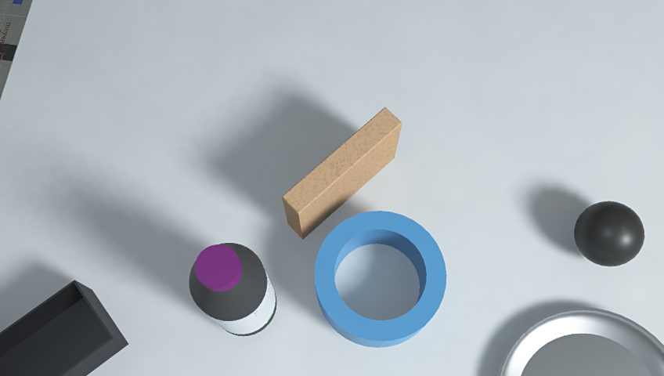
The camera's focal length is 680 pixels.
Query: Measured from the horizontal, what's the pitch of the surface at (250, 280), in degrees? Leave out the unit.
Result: 63
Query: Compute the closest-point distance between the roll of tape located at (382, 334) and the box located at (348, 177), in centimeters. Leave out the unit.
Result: 2.1
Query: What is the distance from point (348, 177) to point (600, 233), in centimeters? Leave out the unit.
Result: 21.5
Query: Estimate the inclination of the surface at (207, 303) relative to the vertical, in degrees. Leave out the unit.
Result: 27
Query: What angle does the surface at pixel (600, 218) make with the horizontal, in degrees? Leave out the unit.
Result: 36
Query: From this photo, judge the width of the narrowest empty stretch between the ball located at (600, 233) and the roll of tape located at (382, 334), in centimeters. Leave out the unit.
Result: 12.1
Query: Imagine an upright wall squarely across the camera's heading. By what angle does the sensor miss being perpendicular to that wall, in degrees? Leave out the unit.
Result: 19
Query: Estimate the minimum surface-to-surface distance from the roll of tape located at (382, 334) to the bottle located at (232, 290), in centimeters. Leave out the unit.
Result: 3.5
